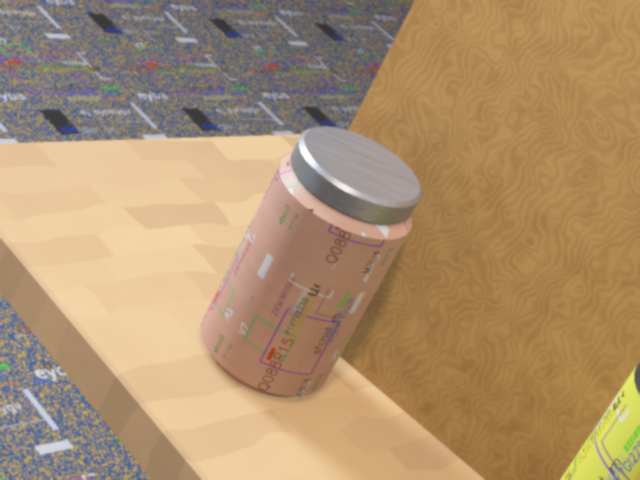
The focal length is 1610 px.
What's the depth of the jar at (310, 262) in this frame? A rough figure will do. Answer: ~82 centimetres
What's the depth of the point at (442, 441) in this frame? A rough figure will do. Answer: ~90 centimetres
What's the depth of the point at (527, 470) in this frame? A rough figure will do. Answer: ~87 centimetres
What's the depth of the point at (498, 466) in this frame? A rough figure will do. Answer: ~88 centimetres
